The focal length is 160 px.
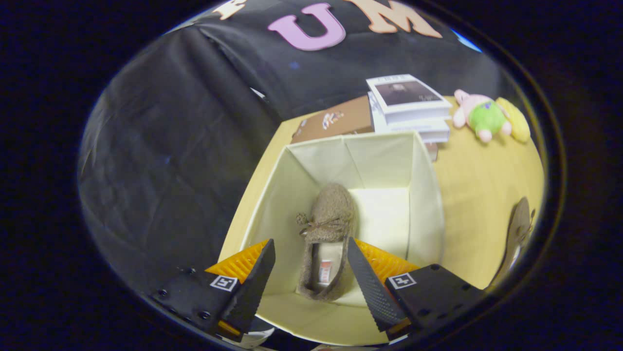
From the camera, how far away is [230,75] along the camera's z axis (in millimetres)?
542

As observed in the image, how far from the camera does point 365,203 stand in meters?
0.296

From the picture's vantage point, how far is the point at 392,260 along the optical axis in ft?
0.298

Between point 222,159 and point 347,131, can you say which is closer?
point 347,131

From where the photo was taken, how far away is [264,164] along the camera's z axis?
24.10 inches

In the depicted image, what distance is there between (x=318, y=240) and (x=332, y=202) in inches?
3.04

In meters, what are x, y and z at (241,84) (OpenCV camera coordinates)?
(-0.384, -0.577, 0.612)

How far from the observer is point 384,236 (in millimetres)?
243

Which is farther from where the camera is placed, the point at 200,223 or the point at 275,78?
the point at 275,78

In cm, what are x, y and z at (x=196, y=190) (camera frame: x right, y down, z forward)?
(-43.2, 3.6, 46.6)

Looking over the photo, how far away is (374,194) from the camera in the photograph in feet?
0.976

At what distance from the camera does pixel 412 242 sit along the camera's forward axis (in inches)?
7.41

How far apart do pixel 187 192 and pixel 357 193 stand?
0.549m

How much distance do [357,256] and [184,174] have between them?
0.595 meters

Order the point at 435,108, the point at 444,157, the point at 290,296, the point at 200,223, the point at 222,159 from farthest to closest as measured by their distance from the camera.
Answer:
1. the point at 222,159
2. the point at 200,223
3. the point at 444,157
4. the point at 435,108
5. the point at 290,296

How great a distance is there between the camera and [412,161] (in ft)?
0.693

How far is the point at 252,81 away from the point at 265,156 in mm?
527

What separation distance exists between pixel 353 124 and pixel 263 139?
54.1 centimetres

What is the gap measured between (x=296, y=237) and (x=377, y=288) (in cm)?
21.1

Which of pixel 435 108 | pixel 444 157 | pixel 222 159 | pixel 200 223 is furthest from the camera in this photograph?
pixel 222 159

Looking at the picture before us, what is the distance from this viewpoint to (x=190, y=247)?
15.56 inches

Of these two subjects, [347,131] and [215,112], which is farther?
[215,112]

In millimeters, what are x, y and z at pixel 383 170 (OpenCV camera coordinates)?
(114, -21, 250)
